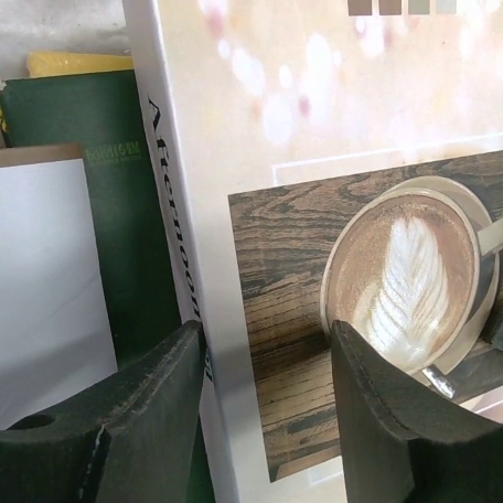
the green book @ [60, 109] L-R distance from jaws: 6.0 centimeters left
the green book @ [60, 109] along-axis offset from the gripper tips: 4.4 centimeters
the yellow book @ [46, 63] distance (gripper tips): 11.2 centimeters
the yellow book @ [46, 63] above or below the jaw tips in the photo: above
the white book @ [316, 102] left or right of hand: right
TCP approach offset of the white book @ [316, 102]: 3.8 centimeters
